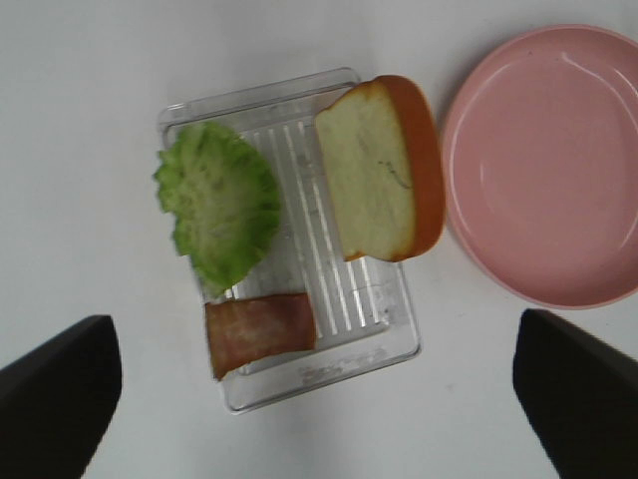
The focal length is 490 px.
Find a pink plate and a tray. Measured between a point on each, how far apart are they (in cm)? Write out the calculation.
Pink plate: at (541, 134), depth ≈ 39.2 cm
Tray: at (360, 299), depth ≈ 37.2 cm
Offset in the image plane ≈ 19.3 cm
Depth offset = 39.2 - 37.2 = 2.0 cm
Distance = √(offset in the image plane² + depth offset²) = √(19.3² + 2.0²) = 19.4 cm
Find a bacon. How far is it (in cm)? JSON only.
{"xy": [249, 329], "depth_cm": 35.5}
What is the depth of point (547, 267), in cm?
38.7
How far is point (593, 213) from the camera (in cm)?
39.6
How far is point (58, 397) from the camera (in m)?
0.094
